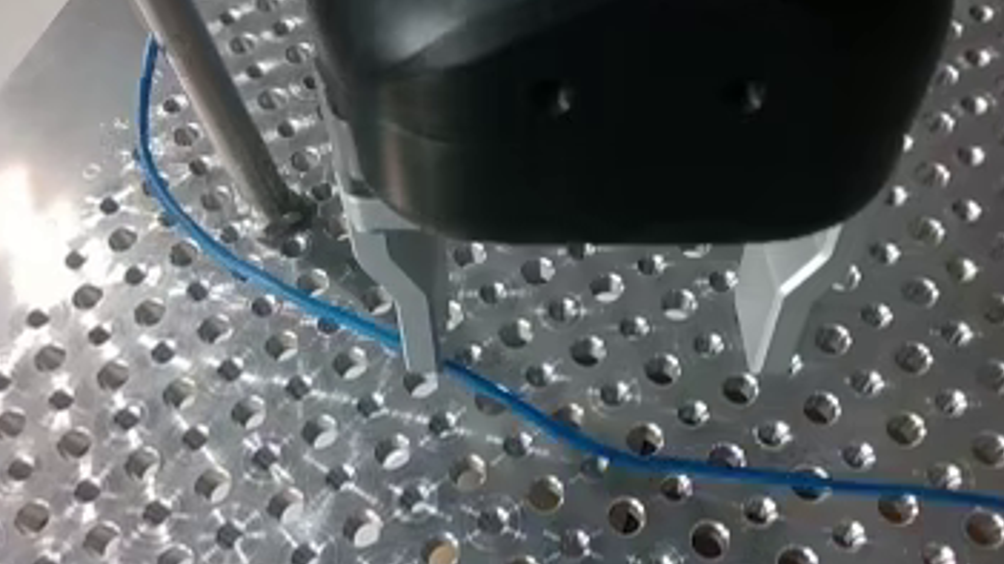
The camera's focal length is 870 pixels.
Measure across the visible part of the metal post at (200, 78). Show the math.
Physical size ≈ 1.1 cm
Edges: (185, 88), (225, 65)
Size in the image = √((225 - 185)² + (88 - 65)²) = 46 px
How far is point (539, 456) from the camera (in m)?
0.215
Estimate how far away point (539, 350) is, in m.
0.229
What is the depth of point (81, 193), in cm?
26.5
